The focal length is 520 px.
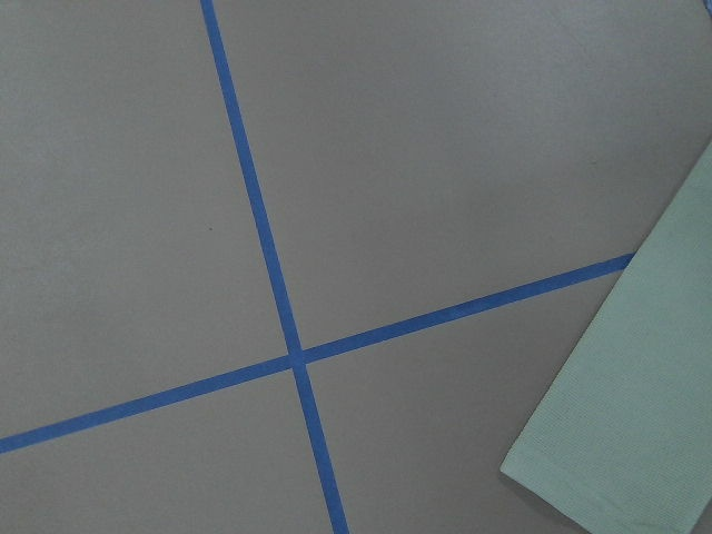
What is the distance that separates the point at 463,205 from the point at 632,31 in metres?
0.21

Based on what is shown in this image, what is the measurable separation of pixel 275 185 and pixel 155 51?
15.9 centimetres

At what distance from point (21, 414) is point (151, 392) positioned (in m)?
0.10

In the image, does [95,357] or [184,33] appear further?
[184,33]

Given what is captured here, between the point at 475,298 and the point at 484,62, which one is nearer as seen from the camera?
the point at 475,298

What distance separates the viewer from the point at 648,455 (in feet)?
1.15

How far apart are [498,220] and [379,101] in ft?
0.44

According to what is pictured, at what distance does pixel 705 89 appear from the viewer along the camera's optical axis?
0.41 m

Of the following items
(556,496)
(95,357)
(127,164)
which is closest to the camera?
(556,496)

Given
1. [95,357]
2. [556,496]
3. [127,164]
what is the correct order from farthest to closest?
[127,164] → [95,357] → [556,496]

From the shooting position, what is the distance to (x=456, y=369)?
1.207ft

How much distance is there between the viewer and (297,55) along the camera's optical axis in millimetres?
426

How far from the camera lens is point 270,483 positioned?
1.166ft

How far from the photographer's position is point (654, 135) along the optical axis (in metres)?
0.40

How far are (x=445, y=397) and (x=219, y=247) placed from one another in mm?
200

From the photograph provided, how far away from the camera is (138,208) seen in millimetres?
402

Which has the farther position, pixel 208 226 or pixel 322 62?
pixel 322 62

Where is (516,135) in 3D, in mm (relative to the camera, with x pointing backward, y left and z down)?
(-405, -125, -106)

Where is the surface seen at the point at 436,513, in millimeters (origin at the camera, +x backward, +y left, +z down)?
(-348, -54, 164)

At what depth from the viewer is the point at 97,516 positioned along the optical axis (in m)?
0.35

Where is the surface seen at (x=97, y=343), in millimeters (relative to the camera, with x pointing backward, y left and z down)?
(-380, 190, 54)

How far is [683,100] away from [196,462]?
1.506ft

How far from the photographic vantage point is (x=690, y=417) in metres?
0.35
